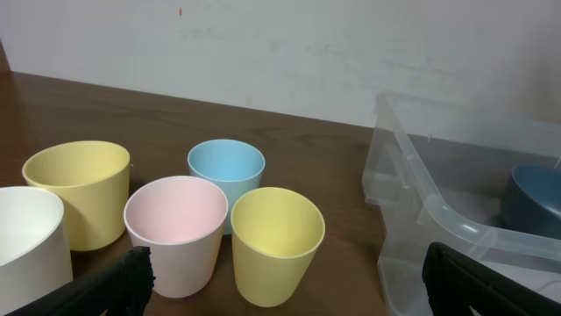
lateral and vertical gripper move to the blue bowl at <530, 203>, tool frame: 12 inches right; 5 inches down
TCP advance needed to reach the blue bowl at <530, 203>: 8 inches
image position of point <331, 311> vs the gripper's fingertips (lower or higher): lower
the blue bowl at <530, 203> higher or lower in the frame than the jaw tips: higher
